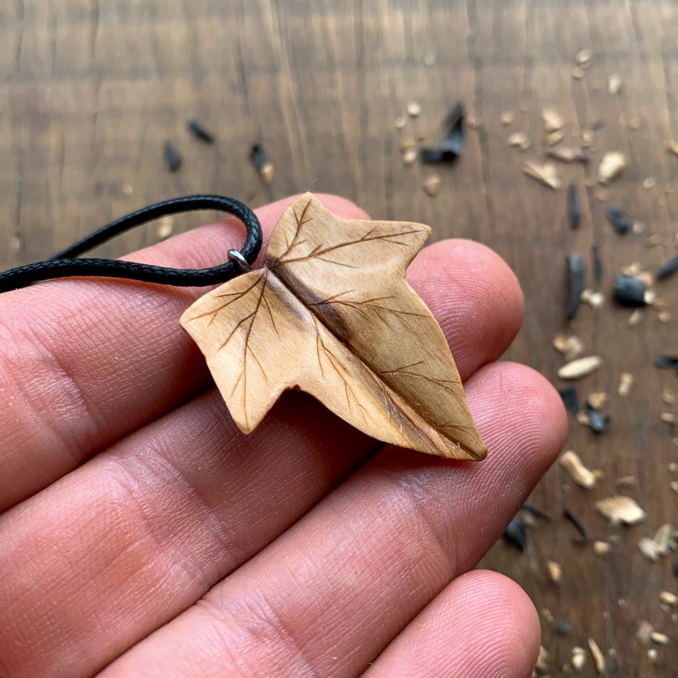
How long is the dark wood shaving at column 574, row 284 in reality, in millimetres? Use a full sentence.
Tip to tip, the dark wood shaving at column 574, row 284 measures about 11 millimetres.
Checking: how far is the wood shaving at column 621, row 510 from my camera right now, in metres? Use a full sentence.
From the lens, the wood shaving at column 621, row 510 is about 0.157 metres away.
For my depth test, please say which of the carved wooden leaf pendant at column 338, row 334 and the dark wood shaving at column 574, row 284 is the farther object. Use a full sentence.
From the camera's viewpoint, the farther of the carved wooden leaf pendant at column 338, row 334 and the dark wood shaving at column 574, row 284 is the dark wood shaving.
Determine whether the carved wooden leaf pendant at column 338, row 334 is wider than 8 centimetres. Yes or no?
No.
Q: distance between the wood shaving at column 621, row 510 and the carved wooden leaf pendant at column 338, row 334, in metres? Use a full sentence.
Measured point to point, the wood shaving at column 621, row 510 and the carved wooden leaf pendant at column 338, row 334 are 0.057 metres apart.
